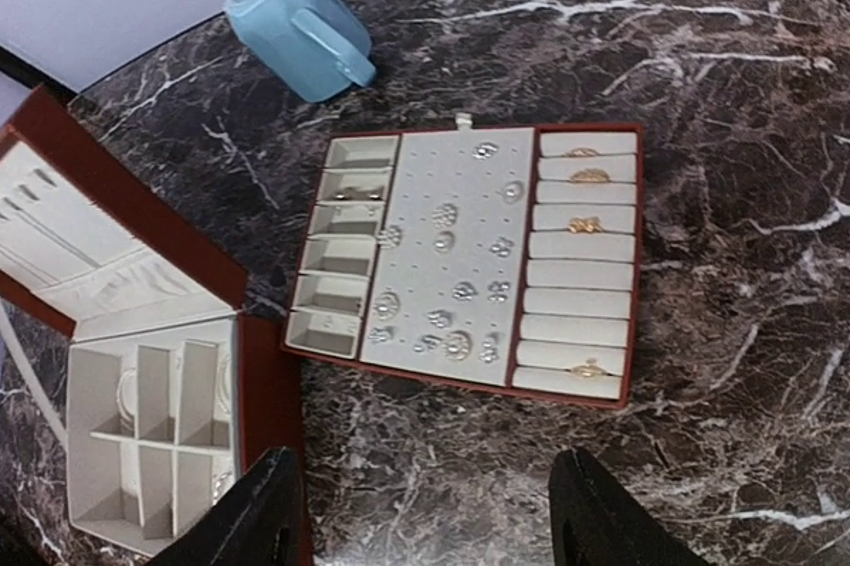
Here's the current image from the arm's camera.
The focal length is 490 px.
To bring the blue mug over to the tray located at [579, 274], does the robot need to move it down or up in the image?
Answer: down
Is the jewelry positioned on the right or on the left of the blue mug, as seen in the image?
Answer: right
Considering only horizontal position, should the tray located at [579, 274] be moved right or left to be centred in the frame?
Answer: left
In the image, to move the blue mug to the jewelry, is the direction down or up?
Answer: down
